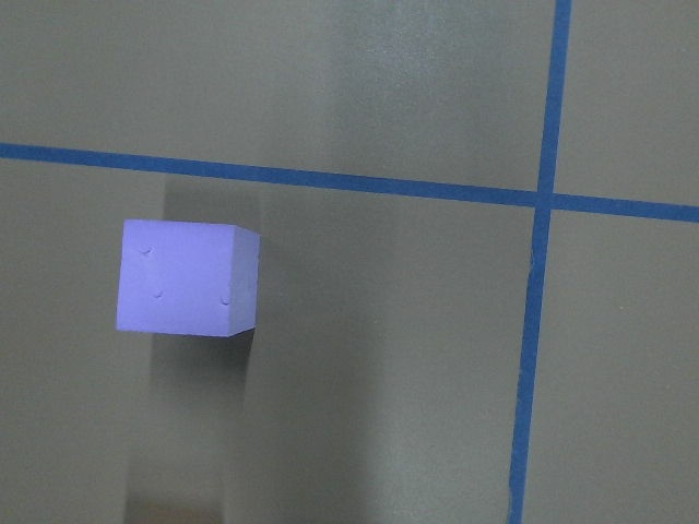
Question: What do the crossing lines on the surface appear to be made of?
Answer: Adhesive tape

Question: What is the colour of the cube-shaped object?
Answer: Light purple

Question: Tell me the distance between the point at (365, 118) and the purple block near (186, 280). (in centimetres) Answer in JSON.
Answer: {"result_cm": 15.4}

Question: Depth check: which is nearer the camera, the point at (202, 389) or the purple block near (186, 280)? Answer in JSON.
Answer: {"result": "purple block near (186, 280)"}

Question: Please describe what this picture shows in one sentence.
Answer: A purple block rests on a plain grey surface marked with two crossing blue lines that resemble tape.

